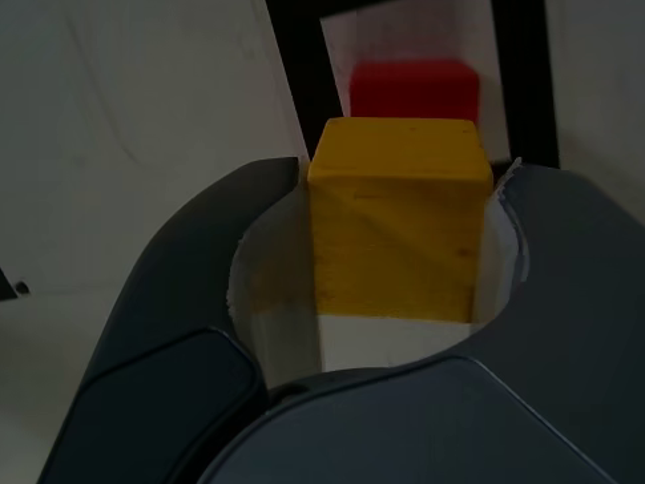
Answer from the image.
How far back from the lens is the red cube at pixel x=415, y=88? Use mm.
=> 195 mm
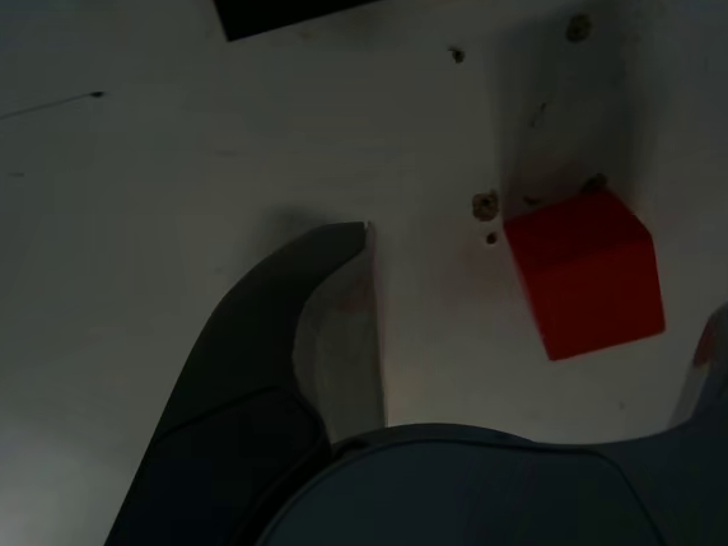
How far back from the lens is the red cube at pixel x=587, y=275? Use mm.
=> 151 mm
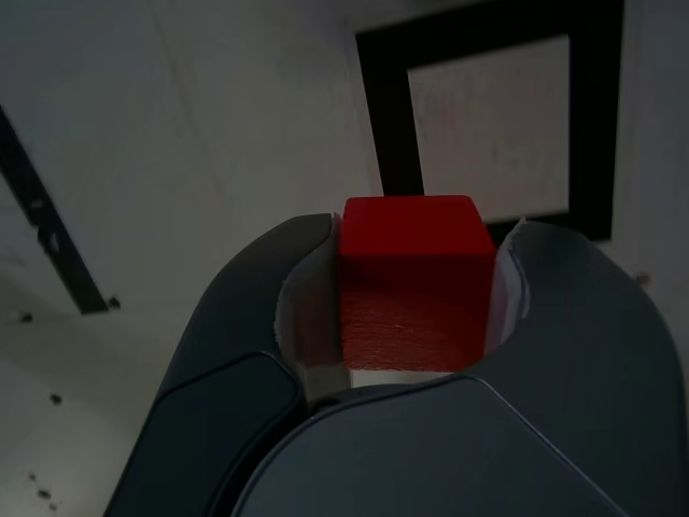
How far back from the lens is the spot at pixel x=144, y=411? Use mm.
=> 279 mm
